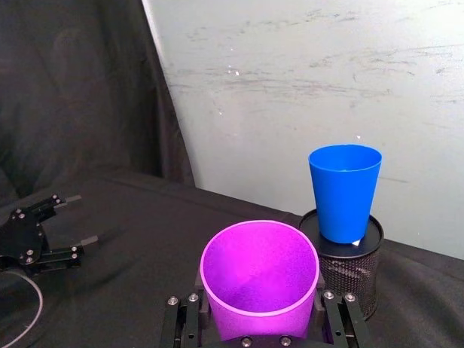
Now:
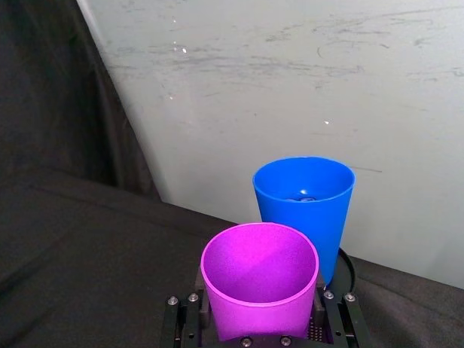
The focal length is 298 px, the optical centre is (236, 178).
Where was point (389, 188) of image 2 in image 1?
[414, 197]
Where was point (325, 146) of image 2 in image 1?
hidden
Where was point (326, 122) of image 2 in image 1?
[358, 136]
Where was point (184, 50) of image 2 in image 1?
[237, 73]
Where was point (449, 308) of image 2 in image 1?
[459, 274]
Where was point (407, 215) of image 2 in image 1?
[429, 223]
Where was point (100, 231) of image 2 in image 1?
[165, 212]
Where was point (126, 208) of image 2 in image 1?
[185, 196]
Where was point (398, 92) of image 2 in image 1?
[422, 111]
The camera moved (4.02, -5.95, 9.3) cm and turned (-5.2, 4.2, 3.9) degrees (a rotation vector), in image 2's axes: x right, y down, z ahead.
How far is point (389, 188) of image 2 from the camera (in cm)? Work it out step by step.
Same point in image 1: (414, 197)
Lens distortion: small
Corrected for the turn = (414, 197) rotated by (5.2, -4.2, -3.9) degrees = (386, 159)
Shift in y = 159 - 188 = -29 px
Pixels from centre = 159 - 178 = -19 px
Depth = (focal length * move down - pixels from centre * move ahead) / shift = (298 * (-5.95) - (-19) * 9.3) / (-29) = (-1773.1 - (-176.7)) / (-29) = -1596.4 / (-29) = 55.0 cm
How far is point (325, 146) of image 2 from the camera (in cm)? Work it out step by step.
Same point in image 1: hidden, so can't triangulate
Depth ~ 58.1 cm
